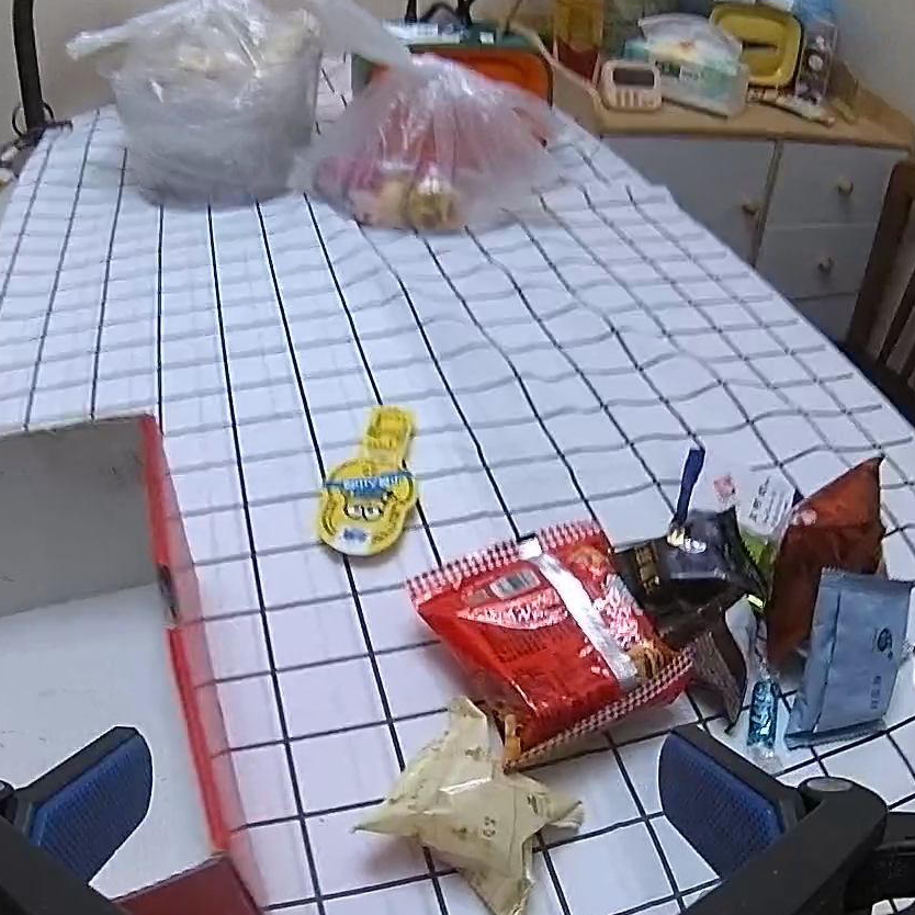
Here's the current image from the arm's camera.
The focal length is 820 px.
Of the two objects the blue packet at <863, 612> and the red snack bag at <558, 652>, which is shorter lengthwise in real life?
blue packet

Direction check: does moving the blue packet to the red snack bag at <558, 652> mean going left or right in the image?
left

